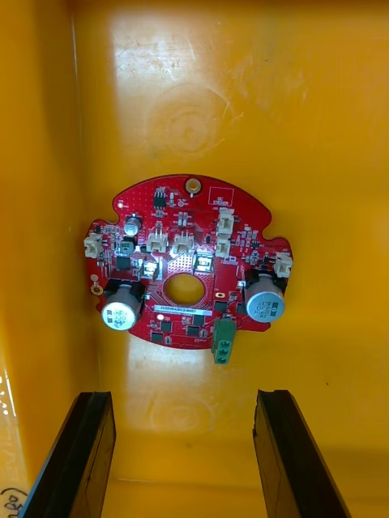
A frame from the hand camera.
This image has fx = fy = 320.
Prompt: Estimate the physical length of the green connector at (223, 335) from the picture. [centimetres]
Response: Maybe 2.1 cm.

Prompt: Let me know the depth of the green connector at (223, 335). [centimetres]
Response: Its depth is about 14.7 cm.

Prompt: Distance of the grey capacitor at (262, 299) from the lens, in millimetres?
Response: Roughly 129 mm from the viewpoint.

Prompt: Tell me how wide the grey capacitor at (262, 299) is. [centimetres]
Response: I'd put it at 1.5 cm.

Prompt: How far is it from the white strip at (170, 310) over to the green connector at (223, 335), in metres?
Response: ~0.028 m

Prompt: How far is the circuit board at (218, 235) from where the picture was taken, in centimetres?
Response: Roughly 13.1 cm from the viewpoint.

